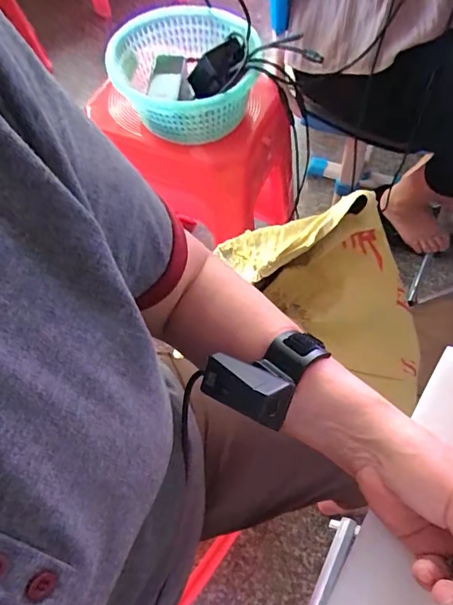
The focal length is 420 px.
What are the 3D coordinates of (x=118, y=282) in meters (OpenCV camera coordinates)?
(-0.053, -0.006, 0.226)

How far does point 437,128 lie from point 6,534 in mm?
983

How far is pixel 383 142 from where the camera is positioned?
938 mm

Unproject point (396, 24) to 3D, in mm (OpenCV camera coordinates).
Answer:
(291, -440, 804)

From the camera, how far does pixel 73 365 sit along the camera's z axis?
0.20m

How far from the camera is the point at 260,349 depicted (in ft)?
1.07

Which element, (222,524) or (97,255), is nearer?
(97,255)

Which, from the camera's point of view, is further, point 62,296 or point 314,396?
point 314,396

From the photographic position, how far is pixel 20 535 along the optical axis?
0.569 ft

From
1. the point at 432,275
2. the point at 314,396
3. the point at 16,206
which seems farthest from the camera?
the point at 432,275

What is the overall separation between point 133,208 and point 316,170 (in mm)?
1300

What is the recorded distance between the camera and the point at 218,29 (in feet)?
2.80

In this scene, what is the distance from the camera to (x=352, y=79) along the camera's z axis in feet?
2.87

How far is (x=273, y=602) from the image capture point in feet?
2.61

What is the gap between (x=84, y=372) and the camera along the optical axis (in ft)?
0.68

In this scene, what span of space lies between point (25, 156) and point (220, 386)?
0.17 metres

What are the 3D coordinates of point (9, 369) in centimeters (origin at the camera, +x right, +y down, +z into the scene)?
(-8.8, 3.0, 17.9)

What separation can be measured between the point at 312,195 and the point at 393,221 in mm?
369

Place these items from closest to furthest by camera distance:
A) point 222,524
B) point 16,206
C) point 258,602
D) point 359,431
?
point 16,206 → point 359,431 → point 222,524 → point 258,602

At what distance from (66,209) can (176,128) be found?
2.016 ft

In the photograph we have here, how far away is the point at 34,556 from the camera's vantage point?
173 mm

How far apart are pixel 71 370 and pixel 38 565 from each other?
0.288 ft
